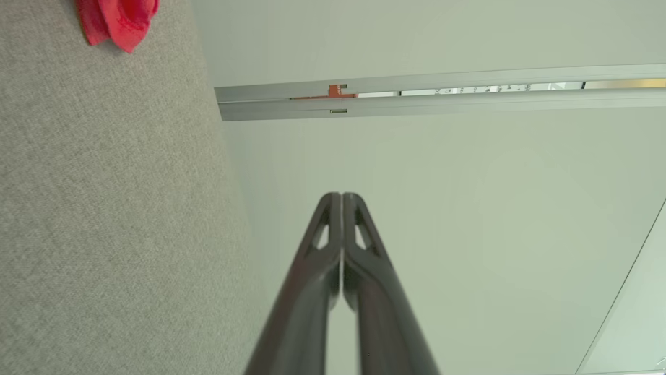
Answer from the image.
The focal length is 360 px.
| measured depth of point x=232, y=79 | 68.3 cm. |
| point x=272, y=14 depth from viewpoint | 61.9 cm. |
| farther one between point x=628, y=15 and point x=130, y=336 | Point x=628, y=15. |
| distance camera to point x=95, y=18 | 18.5 cm. |
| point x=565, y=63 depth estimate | 65.2 cm. |
